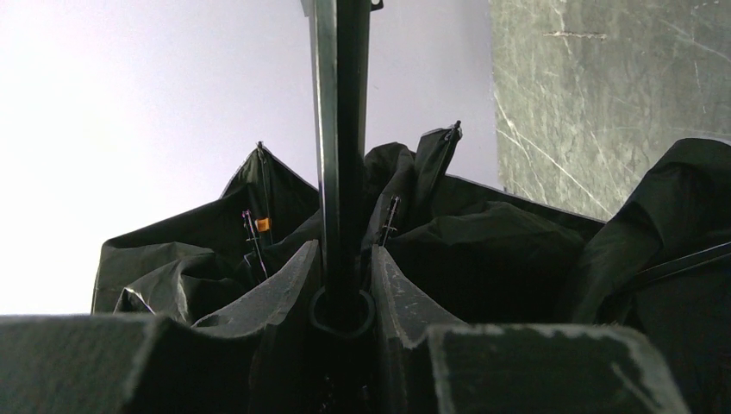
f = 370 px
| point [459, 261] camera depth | 256 mm. |
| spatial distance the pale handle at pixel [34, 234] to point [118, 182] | Pale handle not found. |
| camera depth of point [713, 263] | 248 mm. |
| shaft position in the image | [340, 129] |
